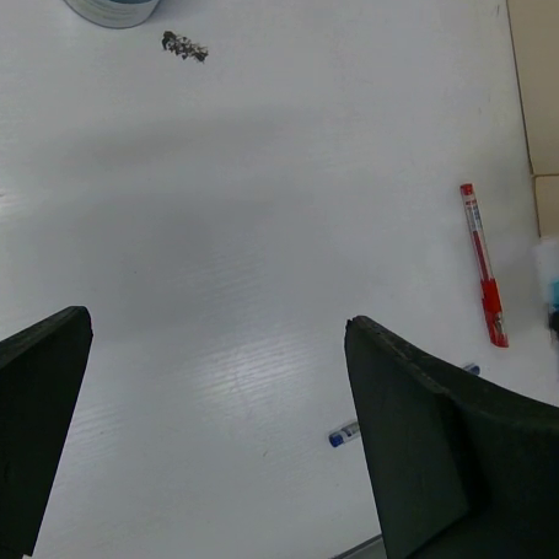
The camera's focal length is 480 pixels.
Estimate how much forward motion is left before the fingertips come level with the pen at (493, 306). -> 15.0 cm.
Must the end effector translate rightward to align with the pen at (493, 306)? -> Yes.
